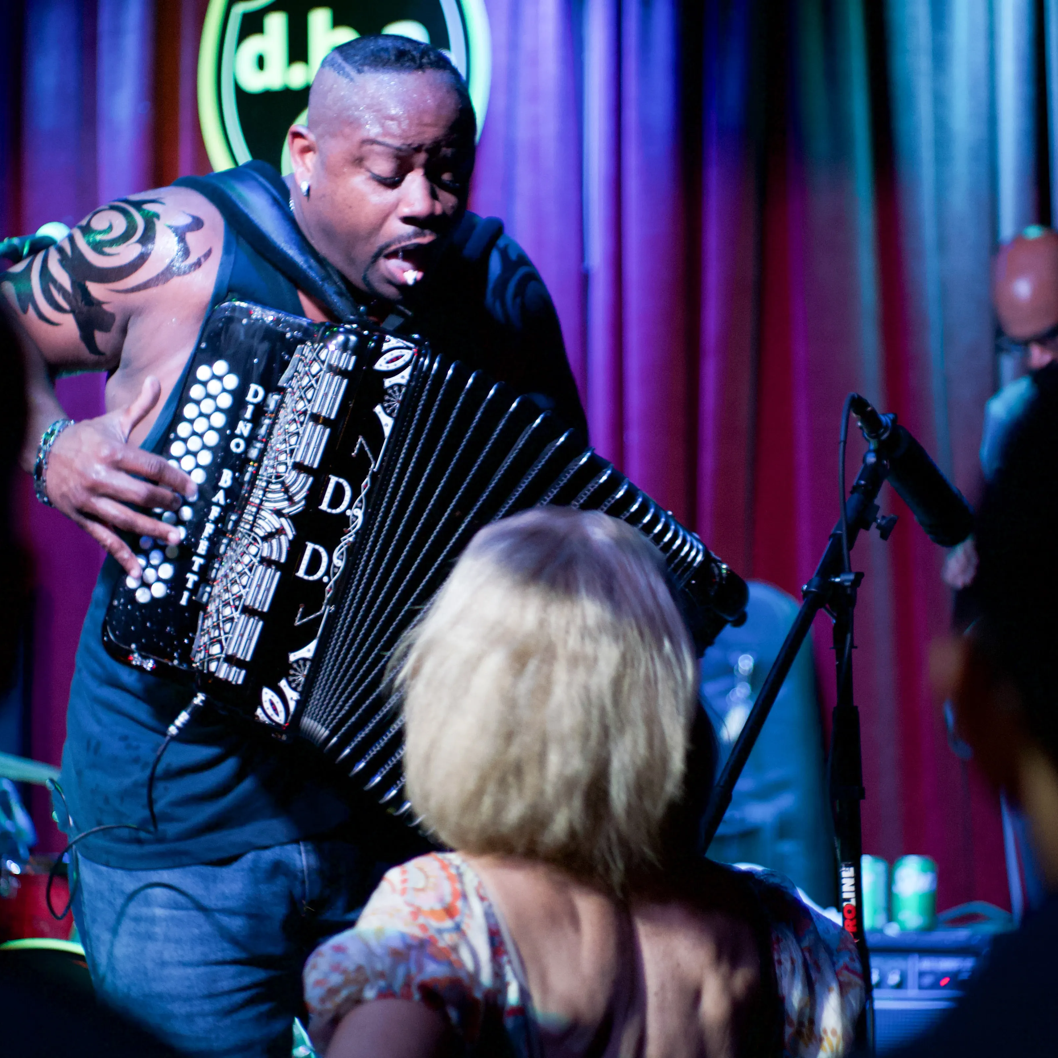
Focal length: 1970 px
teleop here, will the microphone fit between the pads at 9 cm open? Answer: yes
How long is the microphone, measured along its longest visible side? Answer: 17 cm
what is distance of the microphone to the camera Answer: 186 cm
